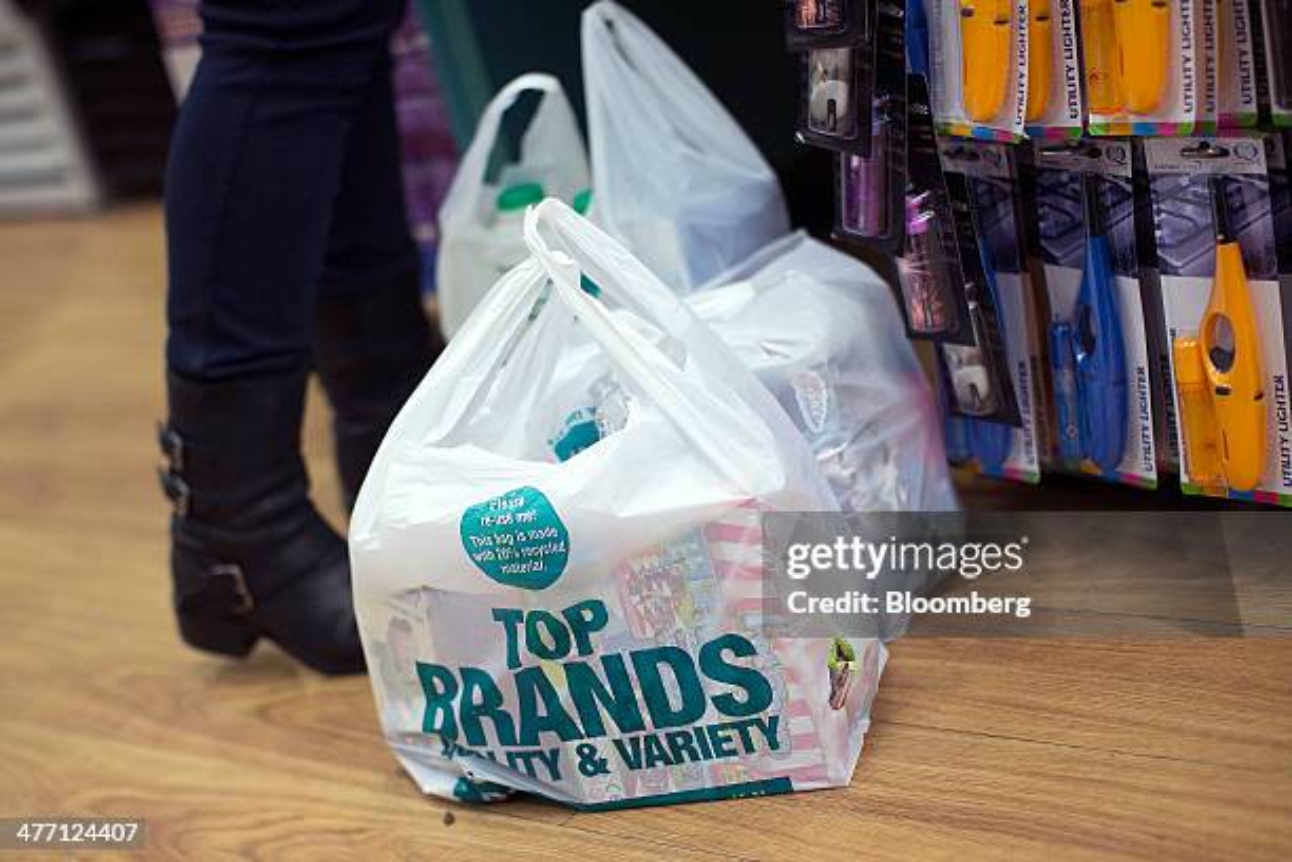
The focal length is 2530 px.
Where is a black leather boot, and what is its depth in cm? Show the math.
Position in the image: (252, 527)
Opposite edges: (210, 383), (298, 660)
Span in pixels = √((298 - 210)² + (660 - 383)²) = 291 px
Real span ≈ 23.3 cm
Distance from the camera = focal length · real span / span in pixels = 2530 · 23.3 / 291 = 202.6 cm
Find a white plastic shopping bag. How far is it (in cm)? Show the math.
Position in the image: (596, 556)
Opposite edges: (533, 210), (668, 801)
Span in pixels = √((668 - 533)² + (801 - 210)²) = 606 px
Real span ≈ 43.1 cm
Distance from the camera = focal length · real span / span in pixels = 2530 · 43.1 / 606 = 179.9 cm
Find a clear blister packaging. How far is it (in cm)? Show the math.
Position in the image: (1225, 313)
Opposite edges: (1204, 140), (1242, 495)
Span in pixels = √((1242 - 1204)² + (495 - 140)²) = 357 px
Real span ≈ 26.0 cm
Distance from the camera = focal length · real span / span in pixels = 2530 · 26.0 / 357 = 184.3 cm
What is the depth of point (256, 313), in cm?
194.9
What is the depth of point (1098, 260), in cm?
191.3
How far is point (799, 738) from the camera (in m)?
1.786
